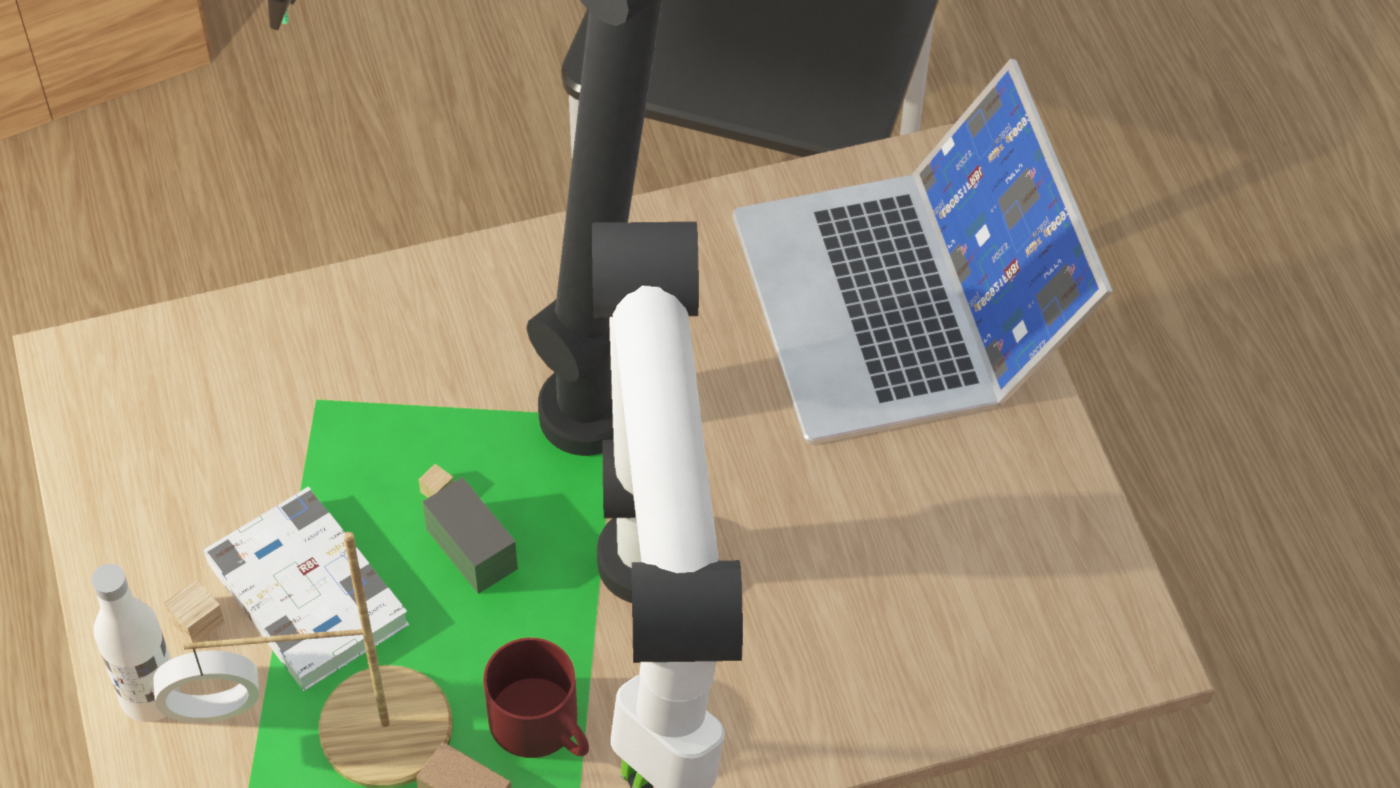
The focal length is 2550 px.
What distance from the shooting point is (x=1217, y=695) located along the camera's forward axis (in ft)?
11.00

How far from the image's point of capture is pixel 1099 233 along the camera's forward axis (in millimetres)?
3775

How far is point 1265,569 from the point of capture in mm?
3459

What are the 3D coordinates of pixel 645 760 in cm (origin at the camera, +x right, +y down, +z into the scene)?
(-4.3, 29.2, 203.4)

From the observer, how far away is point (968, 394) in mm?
2713

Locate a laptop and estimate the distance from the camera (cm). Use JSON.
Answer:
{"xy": [926, 276], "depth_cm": 279.8}

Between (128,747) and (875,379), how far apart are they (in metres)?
0.86

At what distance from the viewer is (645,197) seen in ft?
9.42

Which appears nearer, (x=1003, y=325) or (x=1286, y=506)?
(x=1003, y=325)

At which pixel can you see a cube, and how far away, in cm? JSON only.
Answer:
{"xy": [194, 612], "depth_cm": 252.3}

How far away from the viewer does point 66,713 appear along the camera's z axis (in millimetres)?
3314

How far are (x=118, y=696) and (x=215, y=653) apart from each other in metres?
0.17

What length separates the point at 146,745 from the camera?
2.48m

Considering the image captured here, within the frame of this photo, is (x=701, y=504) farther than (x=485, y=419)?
No

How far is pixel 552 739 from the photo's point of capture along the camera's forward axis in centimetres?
246.1

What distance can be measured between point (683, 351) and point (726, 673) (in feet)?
2.09

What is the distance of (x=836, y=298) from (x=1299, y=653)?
99.4 centimetres

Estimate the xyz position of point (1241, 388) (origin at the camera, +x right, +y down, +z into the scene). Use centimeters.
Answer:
(76.9, -0.8, 362.4)

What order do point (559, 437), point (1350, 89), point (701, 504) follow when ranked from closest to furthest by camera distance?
1. point (701, 504)
2. point (559, 437)
3. point (1350, 89)
